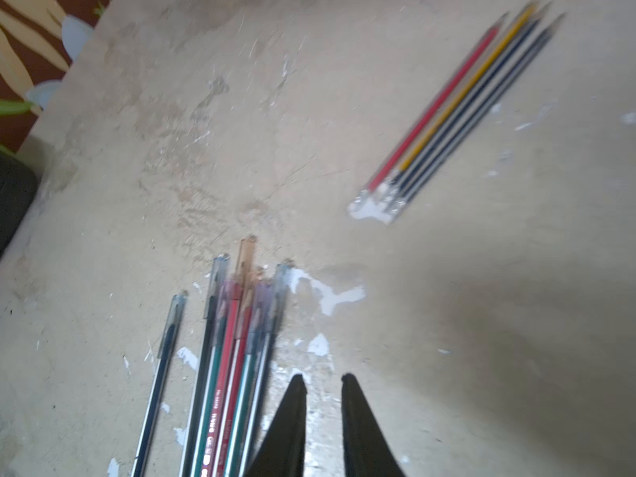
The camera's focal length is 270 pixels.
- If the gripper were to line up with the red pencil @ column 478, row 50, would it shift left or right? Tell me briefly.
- Right!
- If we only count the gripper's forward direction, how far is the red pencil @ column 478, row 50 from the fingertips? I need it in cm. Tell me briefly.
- Around 18 cm forward.
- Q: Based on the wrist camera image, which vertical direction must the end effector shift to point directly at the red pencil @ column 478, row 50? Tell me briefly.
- Up, in the image.
